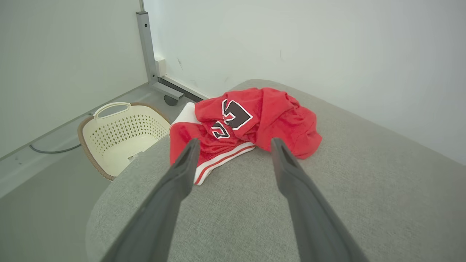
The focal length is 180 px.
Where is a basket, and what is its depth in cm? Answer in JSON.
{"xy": [117, 135], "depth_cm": 63.0}
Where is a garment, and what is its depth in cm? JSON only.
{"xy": [235, 121], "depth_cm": 25.9}
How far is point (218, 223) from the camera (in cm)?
21.1
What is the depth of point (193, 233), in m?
0.204
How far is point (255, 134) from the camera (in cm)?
26.4
